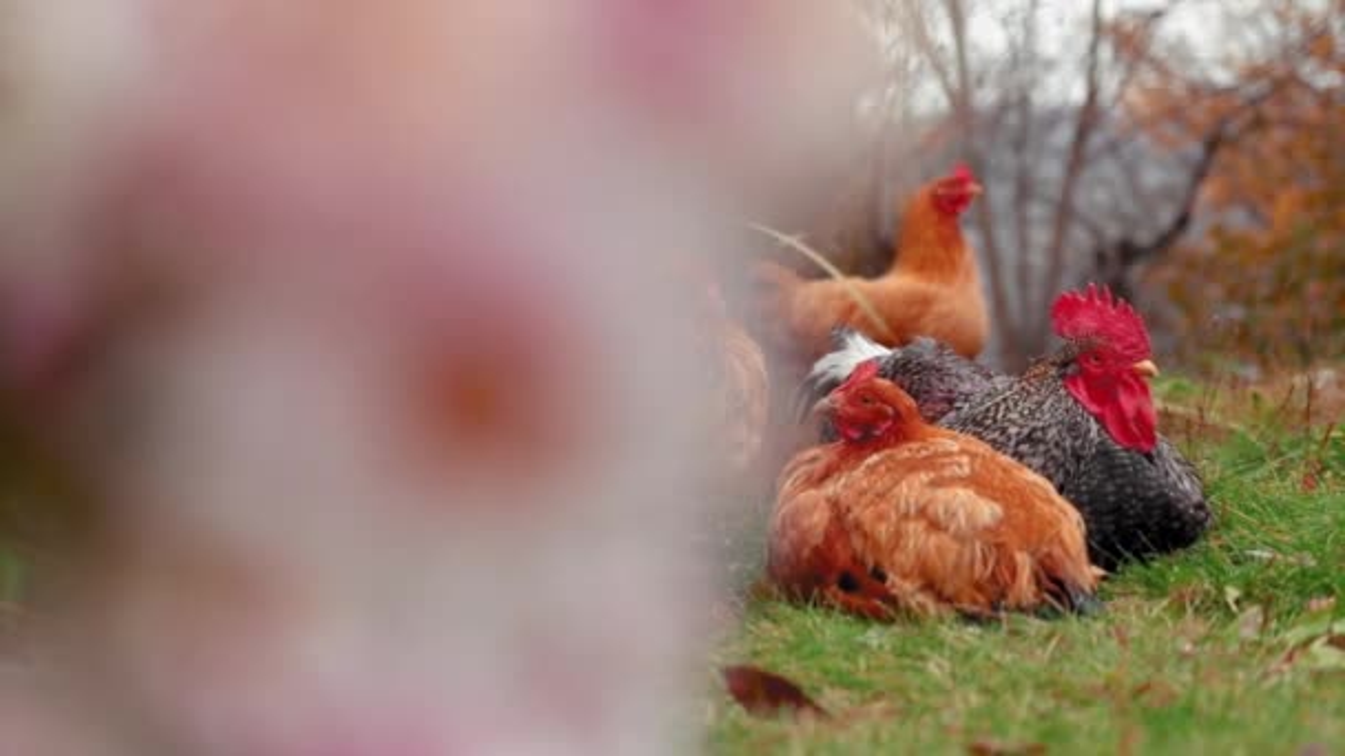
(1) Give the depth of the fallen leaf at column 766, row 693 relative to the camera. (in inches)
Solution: 74.7 in.
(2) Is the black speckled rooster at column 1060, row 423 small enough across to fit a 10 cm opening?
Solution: No.
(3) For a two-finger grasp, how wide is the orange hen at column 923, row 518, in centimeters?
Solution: 19.0 cm.
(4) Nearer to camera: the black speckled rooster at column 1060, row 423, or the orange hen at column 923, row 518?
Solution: The orange hen.
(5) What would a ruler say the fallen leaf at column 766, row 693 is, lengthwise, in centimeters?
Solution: 9.1 cm.
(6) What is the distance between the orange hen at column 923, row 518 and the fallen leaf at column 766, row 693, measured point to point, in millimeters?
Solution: 374 mm.
